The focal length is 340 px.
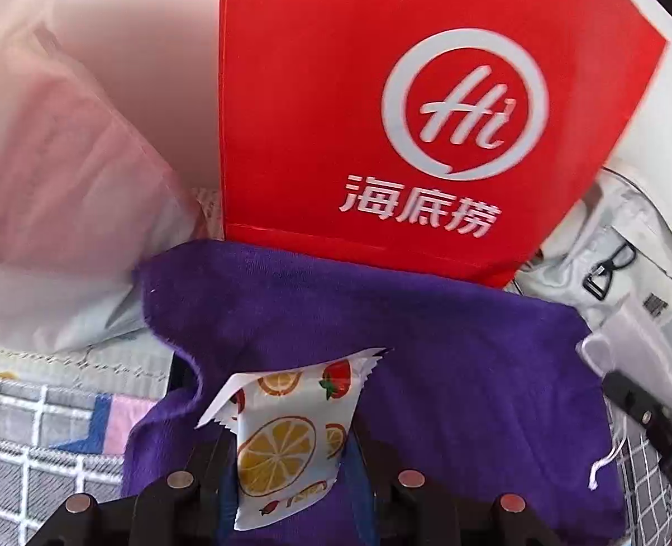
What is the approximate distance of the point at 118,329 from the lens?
171 millimetres

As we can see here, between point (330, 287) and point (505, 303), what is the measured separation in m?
0.140

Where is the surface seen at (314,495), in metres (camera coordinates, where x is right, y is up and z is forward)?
(-0.006, -0.078, 0.103)

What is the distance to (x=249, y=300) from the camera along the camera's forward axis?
0.208m

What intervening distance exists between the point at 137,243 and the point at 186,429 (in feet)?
0.324

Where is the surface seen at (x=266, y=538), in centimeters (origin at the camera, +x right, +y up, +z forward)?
(-3.2, -13.5, 13.5)

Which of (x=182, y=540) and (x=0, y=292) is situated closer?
(x=182, y=540)

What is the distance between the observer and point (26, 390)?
142 mm

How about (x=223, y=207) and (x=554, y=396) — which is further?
(x=554, y=396)

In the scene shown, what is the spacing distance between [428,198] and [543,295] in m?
0.183

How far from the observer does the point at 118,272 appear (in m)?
0.151

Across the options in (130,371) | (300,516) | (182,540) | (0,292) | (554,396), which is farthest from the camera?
(554,396)

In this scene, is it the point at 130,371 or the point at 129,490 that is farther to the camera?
the point at 130,371

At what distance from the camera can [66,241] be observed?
112 millimetres

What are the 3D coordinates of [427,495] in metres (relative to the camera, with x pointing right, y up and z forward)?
(0.024, -0.052, 0.068)

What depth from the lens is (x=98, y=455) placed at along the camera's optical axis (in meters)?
0.140

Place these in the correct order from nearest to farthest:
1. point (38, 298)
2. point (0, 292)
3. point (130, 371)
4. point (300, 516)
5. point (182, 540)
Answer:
point (182, 540) → point (0, 292) → point (38, 298) → point (300, 516) → point (130, 371)

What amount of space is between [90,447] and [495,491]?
262mm

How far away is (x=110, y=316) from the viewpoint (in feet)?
0.524

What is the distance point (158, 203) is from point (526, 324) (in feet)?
0.928

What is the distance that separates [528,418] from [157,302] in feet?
0.871

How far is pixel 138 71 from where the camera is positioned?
0.188 metres

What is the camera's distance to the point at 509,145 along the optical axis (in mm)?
156
